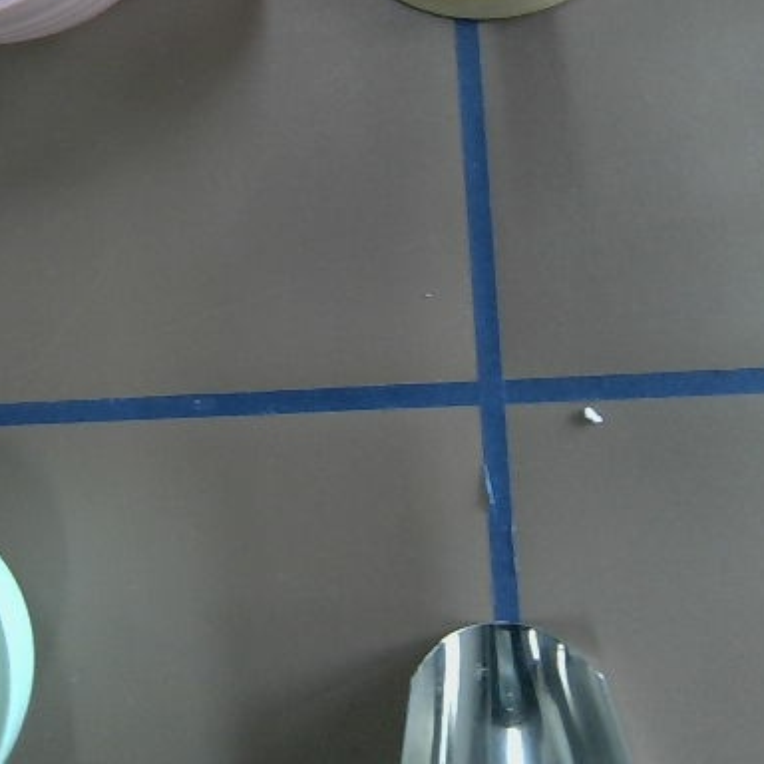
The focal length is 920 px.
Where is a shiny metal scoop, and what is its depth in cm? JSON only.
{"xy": [502, 693], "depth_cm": 32.8}
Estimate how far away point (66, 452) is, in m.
0.388
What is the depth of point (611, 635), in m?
0.350
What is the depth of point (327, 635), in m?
0.364
